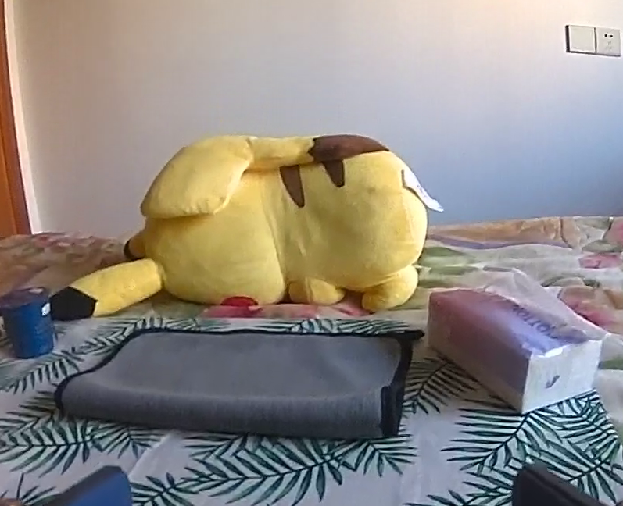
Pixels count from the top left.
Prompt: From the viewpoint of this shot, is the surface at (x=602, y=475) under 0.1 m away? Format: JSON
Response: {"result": false}

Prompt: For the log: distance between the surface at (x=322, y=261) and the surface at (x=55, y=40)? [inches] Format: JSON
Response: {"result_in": 61.6}

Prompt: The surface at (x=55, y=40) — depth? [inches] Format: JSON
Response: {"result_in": 69.4}

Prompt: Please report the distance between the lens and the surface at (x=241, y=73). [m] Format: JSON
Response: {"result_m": 1.697}

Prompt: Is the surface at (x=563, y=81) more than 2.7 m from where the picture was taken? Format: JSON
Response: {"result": false}

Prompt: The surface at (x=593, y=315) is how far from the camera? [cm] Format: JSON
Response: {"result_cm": 63.7}

